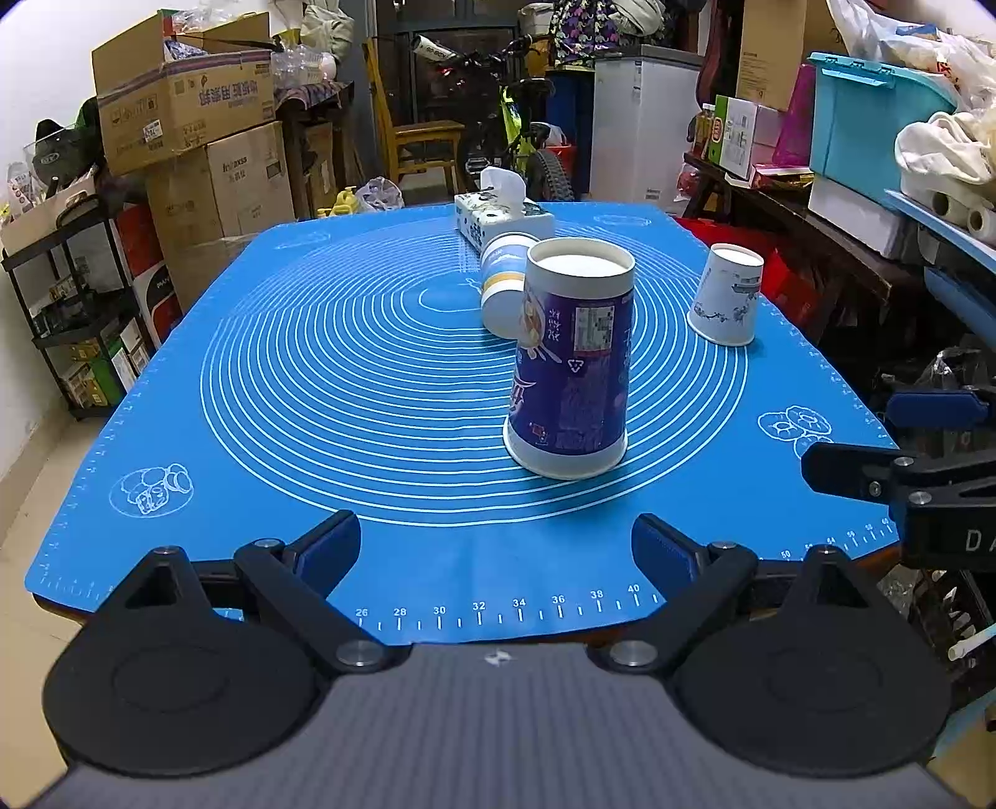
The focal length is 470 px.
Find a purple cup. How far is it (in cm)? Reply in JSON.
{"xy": [570, 368], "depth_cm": 23.2}
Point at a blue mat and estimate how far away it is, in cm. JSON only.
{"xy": [280, 405], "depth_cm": 33.0}
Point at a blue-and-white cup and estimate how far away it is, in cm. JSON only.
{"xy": [504, 280], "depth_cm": 36.6}
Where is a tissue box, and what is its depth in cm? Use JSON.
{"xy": [498, 215], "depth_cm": 50.3}
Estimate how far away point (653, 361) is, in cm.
36.7
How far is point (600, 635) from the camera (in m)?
0.203
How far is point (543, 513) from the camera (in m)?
0.255
